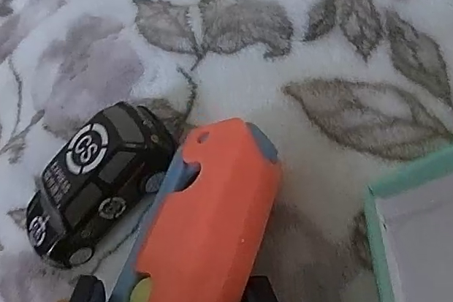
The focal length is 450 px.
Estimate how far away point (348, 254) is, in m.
0.127
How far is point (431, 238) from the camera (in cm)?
11.0
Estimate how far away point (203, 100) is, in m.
0.168
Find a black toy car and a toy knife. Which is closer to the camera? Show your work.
Black toy car: at (98, 192), depth: about 15.6 cm
Toy knife: at (204, 240), depth: about 11.1 cm
Compare the depths: 11.1 < 15.6
Closer: toy knife
